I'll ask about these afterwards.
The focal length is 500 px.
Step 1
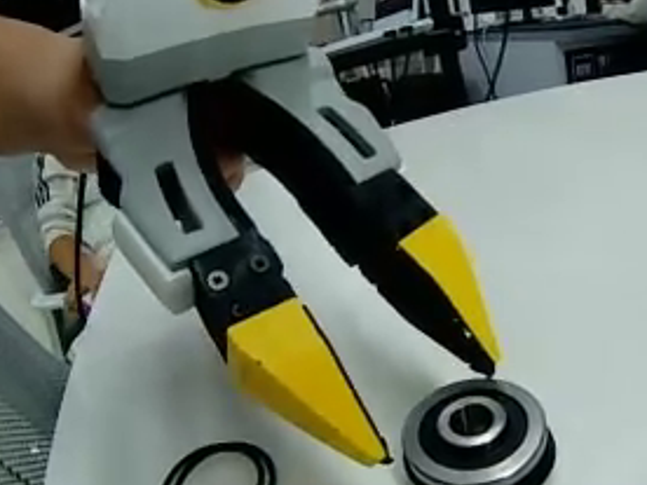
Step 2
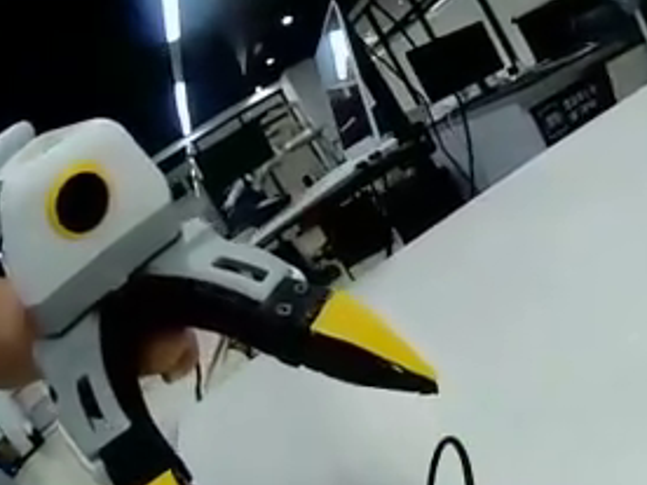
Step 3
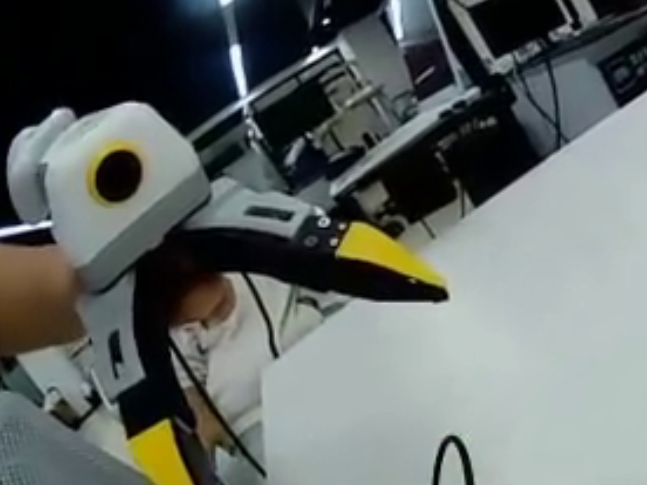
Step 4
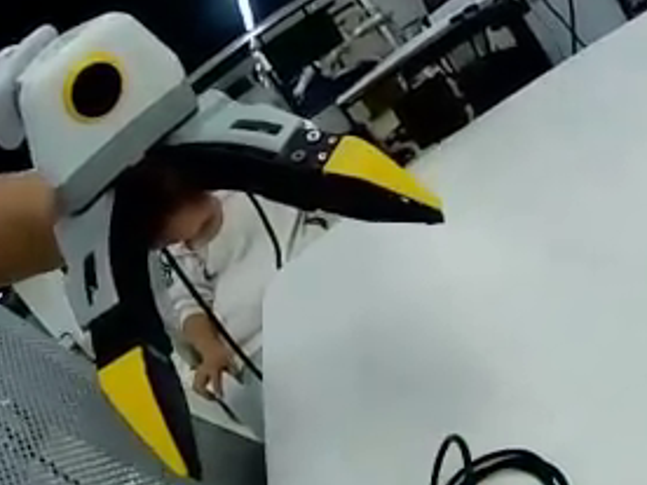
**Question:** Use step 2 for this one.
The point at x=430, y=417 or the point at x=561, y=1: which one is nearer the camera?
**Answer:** the point at x=430, y=417

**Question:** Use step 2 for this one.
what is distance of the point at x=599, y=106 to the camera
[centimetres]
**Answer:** 184.6 cm

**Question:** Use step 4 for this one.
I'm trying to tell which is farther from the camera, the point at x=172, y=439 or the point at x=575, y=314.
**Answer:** the point at x=575, y=314

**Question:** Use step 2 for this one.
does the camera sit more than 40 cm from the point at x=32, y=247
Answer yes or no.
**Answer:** no

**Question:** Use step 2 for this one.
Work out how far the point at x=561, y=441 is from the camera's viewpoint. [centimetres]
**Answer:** 18.1 cm

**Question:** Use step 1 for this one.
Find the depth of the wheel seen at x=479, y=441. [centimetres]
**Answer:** 11.8 cm

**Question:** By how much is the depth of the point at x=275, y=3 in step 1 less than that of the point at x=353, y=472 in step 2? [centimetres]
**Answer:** 11.7 cm

